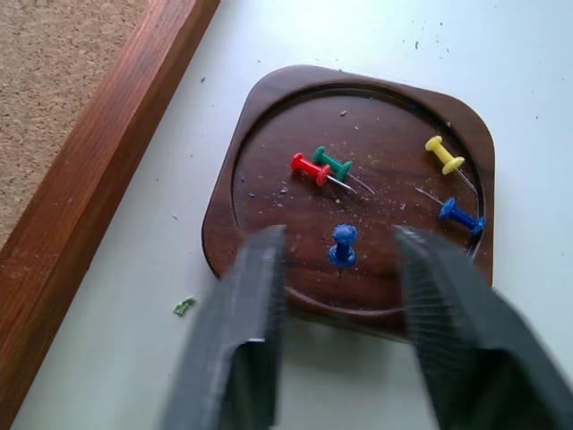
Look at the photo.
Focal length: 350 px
[request] Range to the tray seen at (269, 107), in inches?
[reply] 5.2
[request] Range to the spot at (312, 49), in inches?
[reply] 6.1
[request] What is the distance between the spot at (380, 379) and the tray seen at (269, 107), measured point to point, in inches?
[reply] 3.9
[request] Checking: how far is the spot at (128, 312) from the spot at (399, 216), in inches?
[reply] 3.7
[request] From the camera, how far is the spot at (109, 75), in inches?
[reply] 5.0
[request] camera to the spot at (482, 252) distance pls
In inches, please.
[reply] 4.7
[request] Which one is deeper in the image, the spot at (399, 216) or the spot at (130, 417)?
[reply] spot at (399, 216)
[request] Is the spot at (128, 312) nearer than 2 inches to the camera or not?
[reply] no
